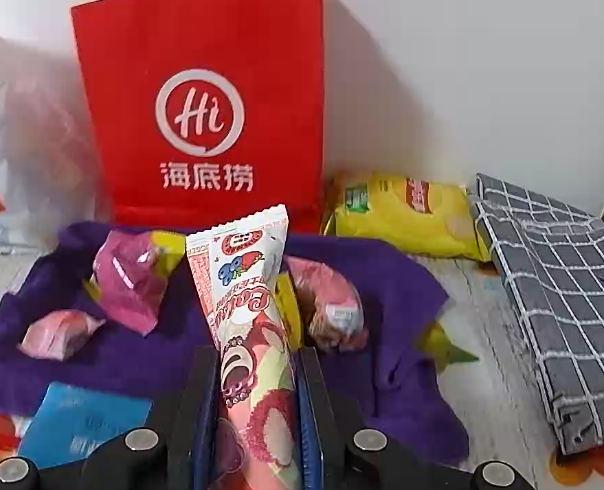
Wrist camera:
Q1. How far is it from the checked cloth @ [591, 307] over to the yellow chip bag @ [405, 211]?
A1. roughly 229 mm

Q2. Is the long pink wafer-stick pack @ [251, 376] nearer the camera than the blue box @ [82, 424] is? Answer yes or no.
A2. yes

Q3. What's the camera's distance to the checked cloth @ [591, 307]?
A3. 358 mm or so.

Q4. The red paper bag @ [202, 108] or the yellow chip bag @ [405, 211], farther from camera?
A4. That would be the yellow chip bag.

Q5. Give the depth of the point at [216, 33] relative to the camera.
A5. It's about 316 mm away.

